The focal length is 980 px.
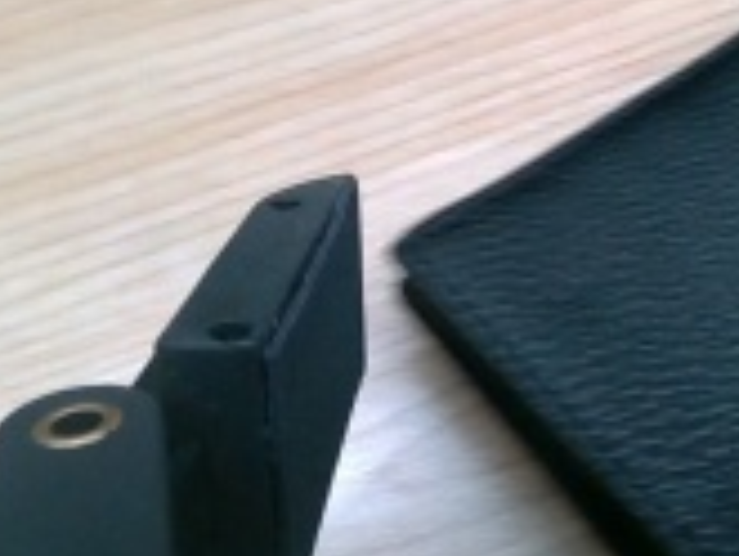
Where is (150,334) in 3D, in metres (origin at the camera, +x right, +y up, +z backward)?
(-0.033, -0.008, -0.159)

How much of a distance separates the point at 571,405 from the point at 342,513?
35mm

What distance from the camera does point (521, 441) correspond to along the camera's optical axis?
14.1 centimetres

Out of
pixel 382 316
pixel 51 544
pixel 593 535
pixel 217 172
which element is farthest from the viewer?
pixel 217 172

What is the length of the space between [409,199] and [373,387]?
0.036m

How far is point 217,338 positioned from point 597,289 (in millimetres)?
83

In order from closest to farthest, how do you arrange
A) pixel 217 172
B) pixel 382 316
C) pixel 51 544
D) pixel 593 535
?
pixel 51 544 → pixel 593 535 → pixel 382 316 → pixel 217 172

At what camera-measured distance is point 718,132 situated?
162 millimetres

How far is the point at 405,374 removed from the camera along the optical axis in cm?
15.0

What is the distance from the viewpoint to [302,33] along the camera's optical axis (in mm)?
196

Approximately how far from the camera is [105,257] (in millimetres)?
168

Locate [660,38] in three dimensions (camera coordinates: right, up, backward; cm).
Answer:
(5.8, 4.8, -18.5)

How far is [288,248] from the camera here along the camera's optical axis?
9.0 cm

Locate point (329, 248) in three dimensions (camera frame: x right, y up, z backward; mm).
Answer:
(-3, 3, -91)

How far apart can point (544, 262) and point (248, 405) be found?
0.275 ft

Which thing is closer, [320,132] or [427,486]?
[427,486]

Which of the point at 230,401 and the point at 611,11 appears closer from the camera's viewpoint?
the point at 230,401

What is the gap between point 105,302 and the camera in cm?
16.3

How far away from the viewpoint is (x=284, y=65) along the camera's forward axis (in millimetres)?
191

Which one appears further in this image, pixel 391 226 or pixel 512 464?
pixel 391 226

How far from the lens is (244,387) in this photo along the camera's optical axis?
0.075 m

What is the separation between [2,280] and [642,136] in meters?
0.109
